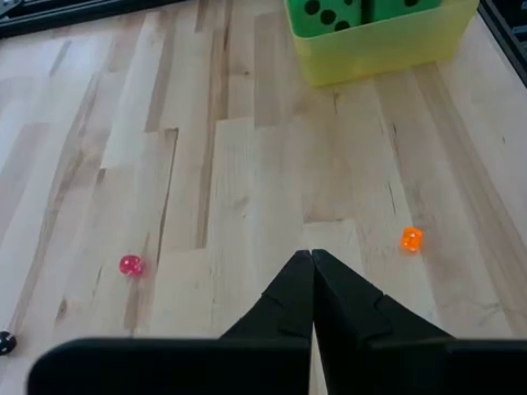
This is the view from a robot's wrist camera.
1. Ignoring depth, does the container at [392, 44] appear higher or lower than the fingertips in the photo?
The container at [392, 44] is higher in the photo.
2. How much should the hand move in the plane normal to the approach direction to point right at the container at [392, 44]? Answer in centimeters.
In the end effector's frame, pointing the fingers straight at the container at [392, 44] calls for a shift of 10.3 cm right and 8.2 cm up.
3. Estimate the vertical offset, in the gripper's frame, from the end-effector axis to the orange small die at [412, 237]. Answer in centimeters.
In the gripper frame, the vertical correction needed to align with the orange small die at [412, 237] is 6.4 cm down.
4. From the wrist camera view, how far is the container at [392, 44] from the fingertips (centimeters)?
The separation between the fingertips and the container measures 32.2 cm.
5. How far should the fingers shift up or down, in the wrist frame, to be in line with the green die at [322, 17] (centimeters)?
In tool coordinates, the vertical delta from the gripper's pointing axis to the green die at [322, 17] is 11.1 cm up.
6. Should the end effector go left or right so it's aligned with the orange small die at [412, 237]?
To center on the orange small die at [412, 237], the arm must translate right.
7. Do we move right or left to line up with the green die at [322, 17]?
Relative to my fingers, the green die at [322, 17] is on my right.
